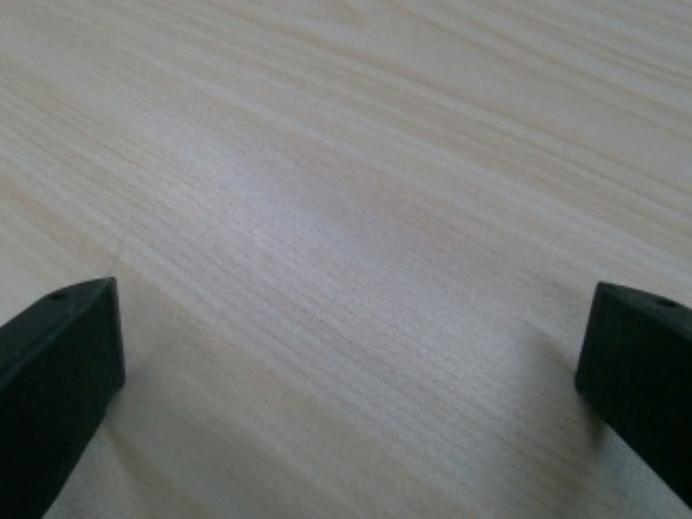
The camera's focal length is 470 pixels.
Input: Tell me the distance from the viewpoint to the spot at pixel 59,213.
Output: Roughly 10.9 cm.
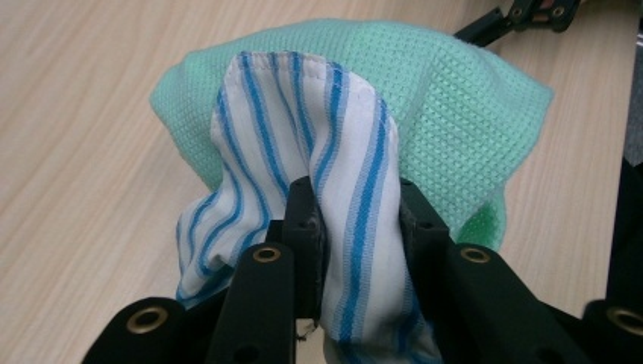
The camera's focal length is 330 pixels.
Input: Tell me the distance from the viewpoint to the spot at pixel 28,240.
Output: Roughly 19.7 cm.
